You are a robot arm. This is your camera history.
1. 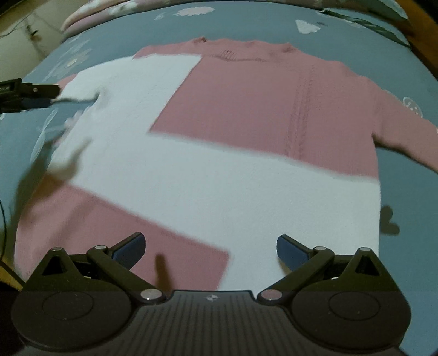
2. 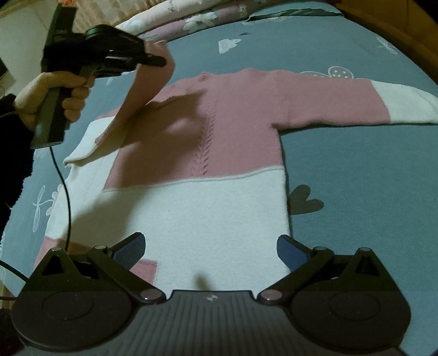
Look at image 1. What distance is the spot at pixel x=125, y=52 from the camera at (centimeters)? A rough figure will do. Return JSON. {"answer_cm": 40}
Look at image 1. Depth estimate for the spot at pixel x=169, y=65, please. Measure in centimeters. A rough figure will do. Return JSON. {"answer_cm": 32}
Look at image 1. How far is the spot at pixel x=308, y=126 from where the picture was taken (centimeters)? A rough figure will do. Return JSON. {"answer_cm": 21}
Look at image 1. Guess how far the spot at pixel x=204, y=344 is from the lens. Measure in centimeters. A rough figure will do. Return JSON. {"answer_cm": 4}
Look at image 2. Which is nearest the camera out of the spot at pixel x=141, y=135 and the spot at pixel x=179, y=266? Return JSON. {"answer": "spot at pixel x=179, y=266"}
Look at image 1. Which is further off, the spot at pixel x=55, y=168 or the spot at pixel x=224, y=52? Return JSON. {"answer": "spot at pixel x=224, y=52"}
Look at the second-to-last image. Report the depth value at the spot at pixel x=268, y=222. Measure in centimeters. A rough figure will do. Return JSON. {"answer_cm": 17}
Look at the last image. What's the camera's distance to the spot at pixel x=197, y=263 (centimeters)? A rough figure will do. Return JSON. {"answer_cm": 19}
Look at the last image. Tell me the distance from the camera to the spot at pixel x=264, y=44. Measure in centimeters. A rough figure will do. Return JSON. {"answer_cm": 43}
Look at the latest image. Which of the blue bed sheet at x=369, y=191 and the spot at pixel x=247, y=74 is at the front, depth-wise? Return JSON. {"answer": "blue bed sheet at x=369, y=191"}
